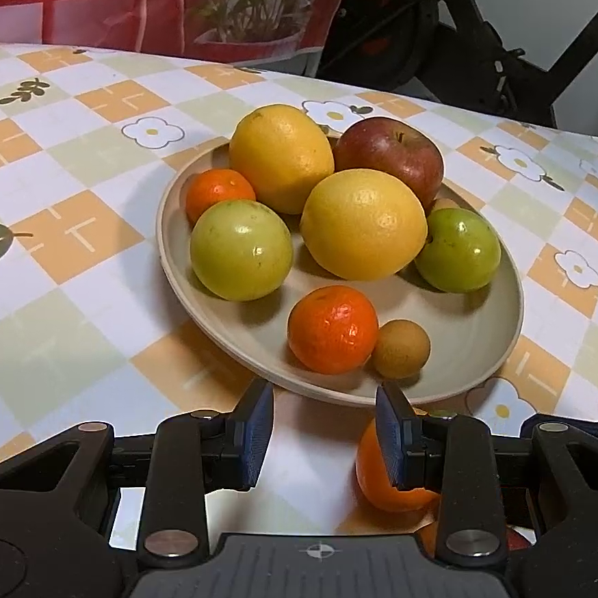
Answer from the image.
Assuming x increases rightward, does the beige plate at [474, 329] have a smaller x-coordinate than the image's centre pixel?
No.
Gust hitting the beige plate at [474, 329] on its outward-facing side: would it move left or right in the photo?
Left.
